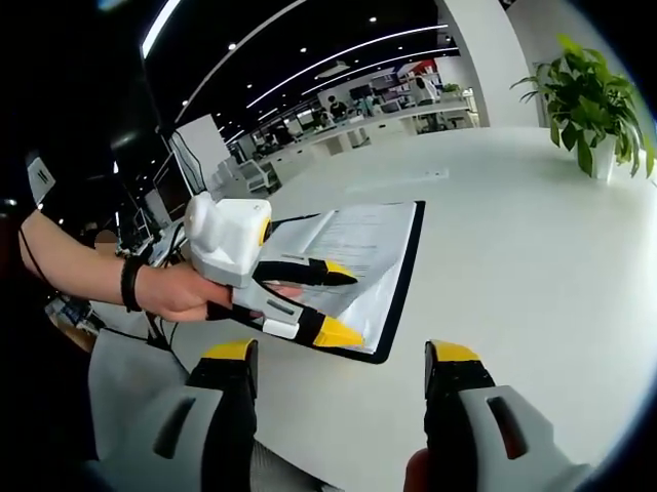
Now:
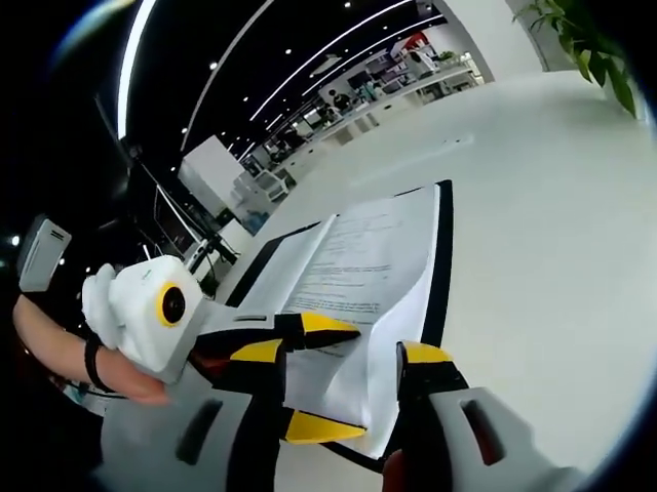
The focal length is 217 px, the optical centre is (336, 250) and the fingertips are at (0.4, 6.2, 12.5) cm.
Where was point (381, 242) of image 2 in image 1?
[371, 232]
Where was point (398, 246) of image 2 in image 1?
[382, 237]
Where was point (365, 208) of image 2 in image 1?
[359, 209]
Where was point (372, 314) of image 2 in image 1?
[365, 271]
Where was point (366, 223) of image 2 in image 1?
[360, 219]
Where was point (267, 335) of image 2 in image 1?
[304, 269]
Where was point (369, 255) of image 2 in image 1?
[362, 239]
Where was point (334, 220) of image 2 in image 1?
[333, 214]
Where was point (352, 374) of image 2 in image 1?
[357, 305]
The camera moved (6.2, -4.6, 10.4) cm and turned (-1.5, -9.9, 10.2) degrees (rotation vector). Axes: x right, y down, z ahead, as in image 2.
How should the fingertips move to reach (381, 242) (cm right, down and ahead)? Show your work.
In image 1: (371, 232)
Lens distortion: small
With the camera's turn undone = (371, 232) rotated by (1.5, 9.9, -10.2) degrees = (406, 216)
Shift in y = 216 − 242 = -26 px
Pixels from centre = 216 − 250 = -34 px
Depth = (focal length × move down − pixels from centre × move ahead) / shift = (217 × (-4.6) − (-34) × 10.4) / (-26) = (-998.2 − (-353.6)) / (-26) = -644.6 / (-26) = 24.8 cm
Right of the camera = (x − centre x) × depth / focal length = (381 − 336) × 24.8 / 217 = 5.1 cm
Down from the camera = (y − centre y) × depth / focal length = (242 − 250) × 24.8 / 217 = -0.9 cm
From the fingertips = (right, down, depth) − fingertips = (5.1, -0.9, 24.8) − (0.4, 6.2, 12.5) = (4.7, -7.1, 12.3) cm
Between the fingers? no
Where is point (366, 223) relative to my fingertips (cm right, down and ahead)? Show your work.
In image 1: (360, 219)
Lens distortion: small
With the camera's turn undone = (360, 219) rotated by (1.5, 9.9, -10.2) degrees = (392, 205)
Shift in x = 392 − 366 = 26 px
Pixels from centre = 392 − 336 = 56 px
Depth = (focal length × move right − pixels from centre × move ahead) / shift = (217 × 6.2 − 56 × 10.4) / 26 = (1345.4 − 582.4) / 26 = 763 / 26 = 29.3 cm
Right of the camera = (x − centre x) × depth / focal length = (366 − 336) × 29.3 / 217 = 4.1 cm
Down from the camera = (y − centre y) × depth / focal length = (223 − 250) × 29.3 / 217 = -3.6 cm
From the fingertips = (right, down, depth) − fingertips = (4.1, -3.6, 29.3) − (0.4, 6.2, 12.5) = (3.7, -9.8, 16.8) cm
Between the fingers? no
